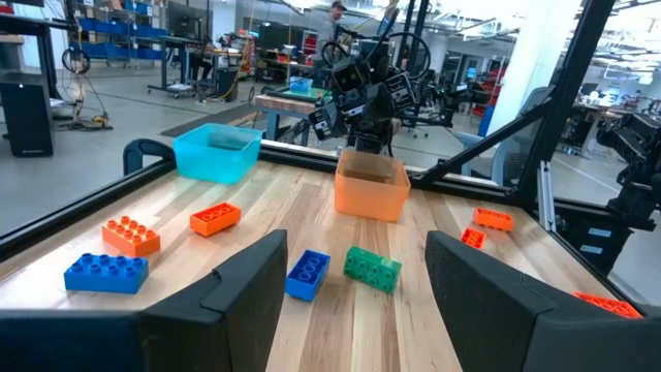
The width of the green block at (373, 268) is 3.6 centimetres.
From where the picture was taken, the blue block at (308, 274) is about 36.3 centimetres away.
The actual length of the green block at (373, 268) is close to 6.4 centimetres.
